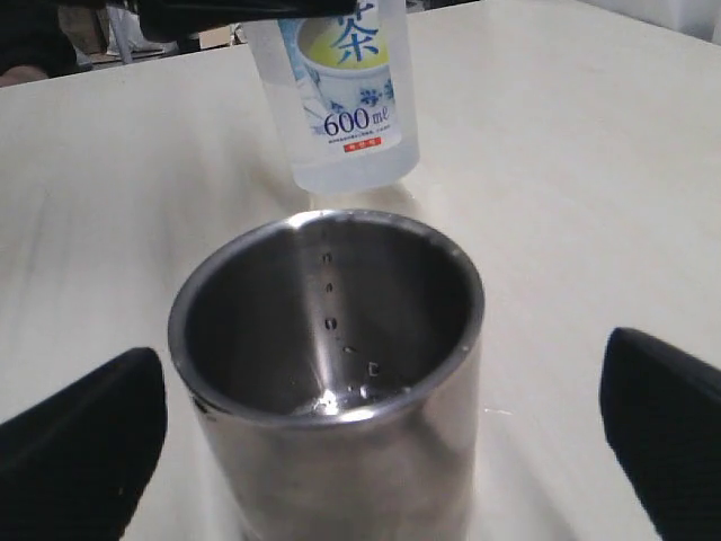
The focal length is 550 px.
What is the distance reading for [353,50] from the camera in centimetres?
21.5

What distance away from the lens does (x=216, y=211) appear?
31.9 cm

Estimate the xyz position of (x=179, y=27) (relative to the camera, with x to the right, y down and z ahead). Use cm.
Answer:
(-6.5, -8.0, 20.3)

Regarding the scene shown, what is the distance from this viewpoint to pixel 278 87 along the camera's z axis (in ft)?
0.751

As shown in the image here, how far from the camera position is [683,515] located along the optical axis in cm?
8.0

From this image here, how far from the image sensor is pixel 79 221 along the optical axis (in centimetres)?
32.1

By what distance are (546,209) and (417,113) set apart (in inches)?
5.72

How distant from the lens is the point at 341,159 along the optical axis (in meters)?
0.244

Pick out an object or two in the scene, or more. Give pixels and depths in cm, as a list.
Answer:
- cup (328, 384): 18.3 cm
- labelled container (344, 102): 22.7 cm

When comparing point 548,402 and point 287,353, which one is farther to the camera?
point 548,402

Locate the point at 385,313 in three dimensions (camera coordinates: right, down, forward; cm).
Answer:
(0.8, 2.0, 17.1)

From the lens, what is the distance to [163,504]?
7.09 inches

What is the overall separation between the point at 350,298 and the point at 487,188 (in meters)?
0.170

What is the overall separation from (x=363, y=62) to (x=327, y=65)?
14mm

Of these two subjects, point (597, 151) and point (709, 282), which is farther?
point (597, 151)

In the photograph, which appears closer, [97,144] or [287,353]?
[287,353]

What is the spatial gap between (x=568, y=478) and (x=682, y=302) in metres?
0.101

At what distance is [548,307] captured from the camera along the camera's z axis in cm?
23.6
